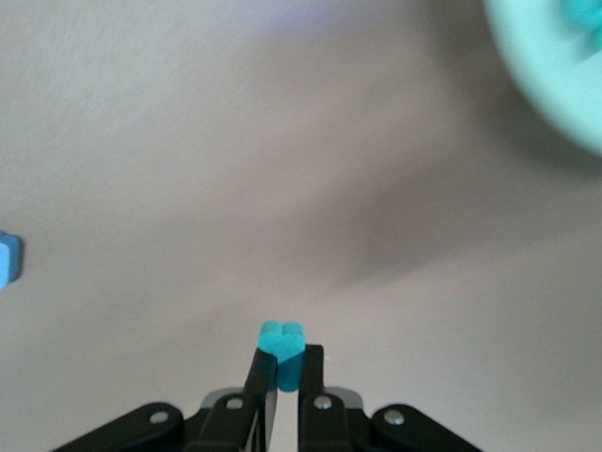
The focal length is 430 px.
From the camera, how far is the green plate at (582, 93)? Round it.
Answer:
7in
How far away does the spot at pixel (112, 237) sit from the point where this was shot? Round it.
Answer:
9in
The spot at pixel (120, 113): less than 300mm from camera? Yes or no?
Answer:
Yes
